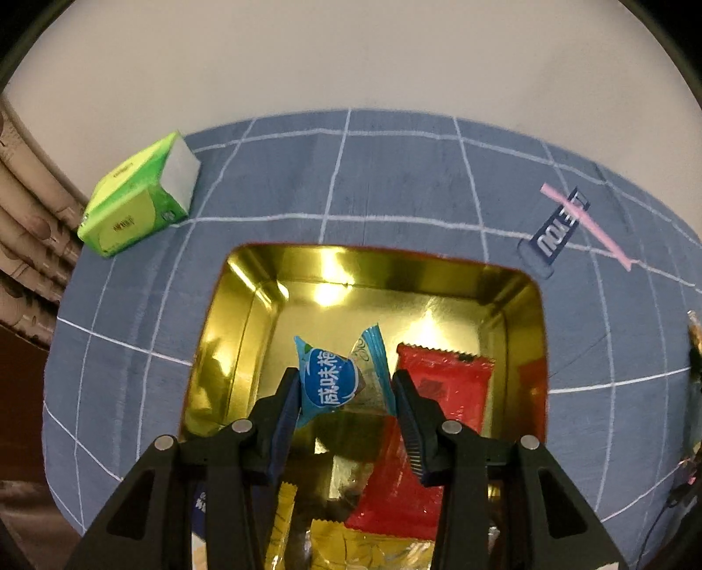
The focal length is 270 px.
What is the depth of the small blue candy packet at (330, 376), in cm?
11.2
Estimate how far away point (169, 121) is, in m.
0.27
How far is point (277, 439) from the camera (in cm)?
7.3
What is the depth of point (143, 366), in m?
0.17
